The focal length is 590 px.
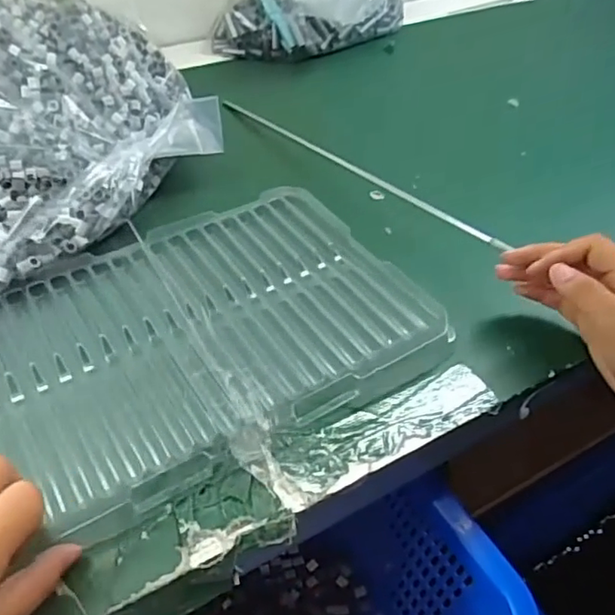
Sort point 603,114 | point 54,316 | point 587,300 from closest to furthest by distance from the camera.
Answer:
point 587,300 < point 54,316 < point 603,114

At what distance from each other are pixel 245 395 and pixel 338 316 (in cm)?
8.7

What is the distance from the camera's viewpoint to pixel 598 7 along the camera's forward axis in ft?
2.746

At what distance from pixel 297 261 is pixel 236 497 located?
0.607ft

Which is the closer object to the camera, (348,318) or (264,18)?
(348,318)

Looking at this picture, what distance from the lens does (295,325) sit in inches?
15.49

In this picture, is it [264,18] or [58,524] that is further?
[264,18]

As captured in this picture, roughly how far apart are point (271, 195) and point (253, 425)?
0.214m

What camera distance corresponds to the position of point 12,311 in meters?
0.386

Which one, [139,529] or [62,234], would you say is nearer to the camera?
[139,529]

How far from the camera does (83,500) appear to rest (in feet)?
0.979

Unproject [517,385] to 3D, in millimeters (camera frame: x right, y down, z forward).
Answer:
(132, 51, 377)

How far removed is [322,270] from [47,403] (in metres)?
0.203

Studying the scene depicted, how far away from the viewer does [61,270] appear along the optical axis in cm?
41.2

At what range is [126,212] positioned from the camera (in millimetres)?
452

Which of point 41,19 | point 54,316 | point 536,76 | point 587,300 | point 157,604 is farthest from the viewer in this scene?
point 536,76

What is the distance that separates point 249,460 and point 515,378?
0.179m

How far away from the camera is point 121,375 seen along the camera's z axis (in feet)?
1.183

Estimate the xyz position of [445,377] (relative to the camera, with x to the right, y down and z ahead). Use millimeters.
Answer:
(85, 45, 371)

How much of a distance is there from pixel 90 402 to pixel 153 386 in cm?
3.7

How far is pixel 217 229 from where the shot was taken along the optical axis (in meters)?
0.456

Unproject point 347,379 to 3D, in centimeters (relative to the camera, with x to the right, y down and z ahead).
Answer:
(2.3, 4.4, 35.5)

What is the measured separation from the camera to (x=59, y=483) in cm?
30.4
